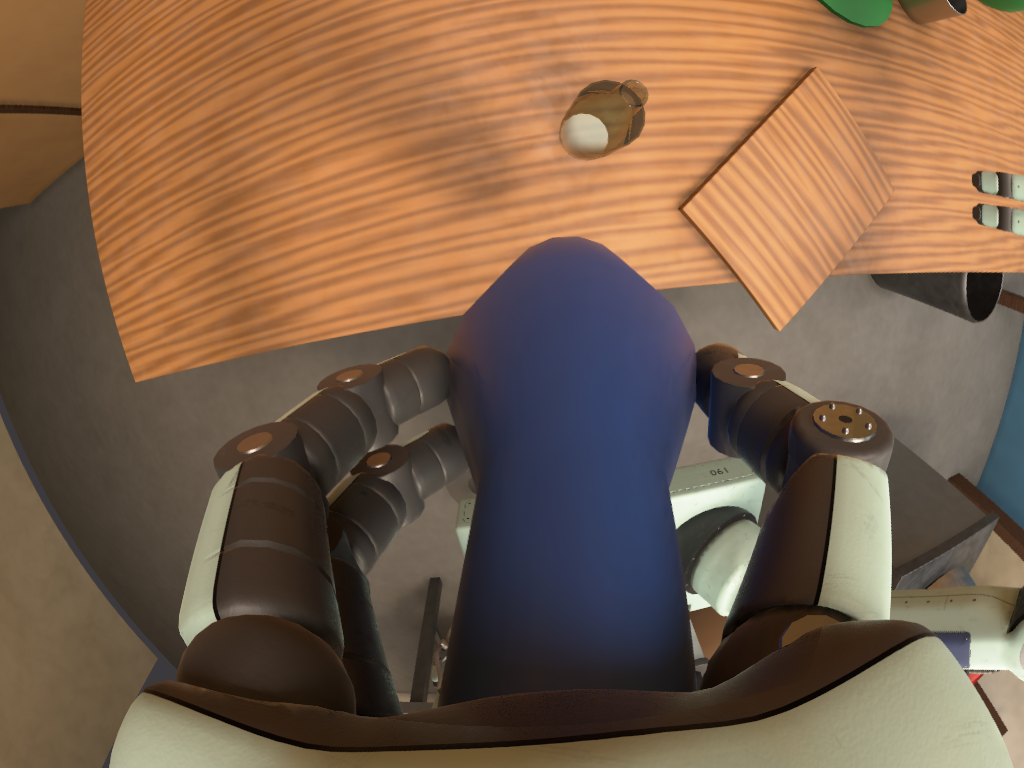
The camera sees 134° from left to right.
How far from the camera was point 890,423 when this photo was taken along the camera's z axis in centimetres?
161.8

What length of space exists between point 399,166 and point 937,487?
1.902m

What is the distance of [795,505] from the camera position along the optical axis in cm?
6.6

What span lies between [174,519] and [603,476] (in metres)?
2.609

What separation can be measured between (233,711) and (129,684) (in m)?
4.635

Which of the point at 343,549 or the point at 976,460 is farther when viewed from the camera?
the point at 976,460

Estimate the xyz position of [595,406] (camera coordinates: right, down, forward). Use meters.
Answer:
(0.017, 0.005, 0.090)

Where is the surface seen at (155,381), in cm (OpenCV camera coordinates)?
(-157.0, -1.1, 147.4)

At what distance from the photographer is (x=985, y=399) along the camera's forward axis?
1593mm

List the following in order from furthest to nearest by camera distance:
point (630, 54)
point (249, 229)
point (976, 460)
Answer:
point (976, 460), point (249, 229), point (630, 54)

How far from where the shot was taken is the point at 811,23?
38.2 cm

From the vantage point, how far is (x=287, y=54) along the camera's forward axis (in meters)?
0.413

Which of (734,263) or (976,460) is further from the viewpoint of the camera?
(976,460)

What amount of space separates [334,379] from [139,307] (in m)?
0.718

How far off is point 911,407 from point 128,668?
5.905m

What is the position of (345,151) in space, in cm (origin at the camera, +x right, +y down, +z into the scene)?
(-21.3, -29.7, 47.5)

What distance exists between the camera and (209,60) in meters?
0.399

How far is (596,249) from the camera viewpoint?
0.190 meters

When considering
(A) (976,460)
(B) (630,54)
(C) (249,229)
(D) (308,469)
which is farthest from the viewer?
(A) (976,460)

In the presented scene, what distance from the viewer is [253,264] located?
0.526 m

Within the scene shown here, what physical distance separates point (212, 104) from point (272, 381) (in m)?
1.224

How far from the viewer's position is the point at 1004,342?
4.737 feet
